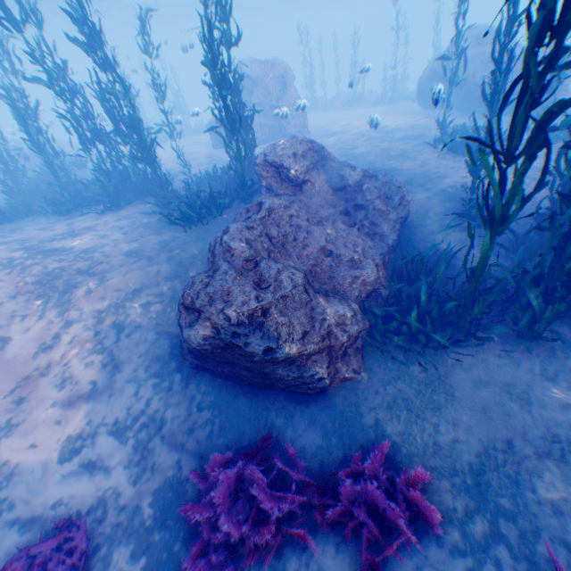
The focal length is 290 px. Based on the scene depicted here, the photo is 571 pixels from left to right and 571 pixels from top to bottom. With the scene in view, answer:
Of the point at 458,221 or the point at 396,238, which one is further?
the point at 458,221

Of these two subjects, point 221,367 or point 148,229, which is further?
point 148,229

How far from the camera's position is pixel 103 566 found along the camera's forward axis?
4168mm

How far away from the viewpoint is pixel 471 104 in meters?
15.2

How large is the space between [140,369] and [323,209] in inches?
211

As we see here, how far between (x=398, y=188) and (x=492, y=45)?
318cm

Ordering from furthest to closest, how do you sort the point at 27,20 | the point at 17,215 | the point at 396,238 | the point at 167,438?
the point at 17,215, the point at 27,20, the point at 396,238, the point at 167,438

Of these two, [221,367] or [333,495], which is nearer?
[333,495]

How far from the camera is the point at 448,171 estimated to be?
29.9 ft

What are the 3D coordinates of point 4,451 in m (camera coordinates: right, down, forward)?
(-4.83, 2.84, 4.90)

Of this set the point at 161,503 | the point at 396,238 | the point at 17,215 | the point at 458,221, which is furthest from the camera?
the point at 17,215

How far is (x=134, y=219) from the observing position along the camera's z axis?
993 cm

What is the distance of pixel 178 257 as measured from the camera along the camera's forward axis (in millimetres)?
7535

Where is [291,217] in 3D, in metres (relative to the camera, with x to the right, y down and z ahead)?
(0.13, -1.50, 6.27)

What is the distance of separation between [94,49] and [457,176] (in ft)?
39.2

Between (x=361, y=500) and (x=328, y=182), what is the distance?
6523mm

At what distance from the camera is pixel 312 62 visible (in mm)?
29469

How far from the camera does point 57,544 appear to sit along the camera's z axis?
13.6 ft

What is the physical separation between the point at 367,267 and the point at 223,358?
335 centimetres

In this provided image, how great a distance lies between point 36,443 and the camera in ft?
16.4

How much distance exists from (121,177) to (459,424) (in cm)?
1365

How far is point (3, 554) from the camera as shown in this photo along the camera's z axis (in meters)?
4.20

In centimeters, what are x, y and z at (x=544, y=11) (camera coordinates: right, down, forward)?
(245, -260, 270)
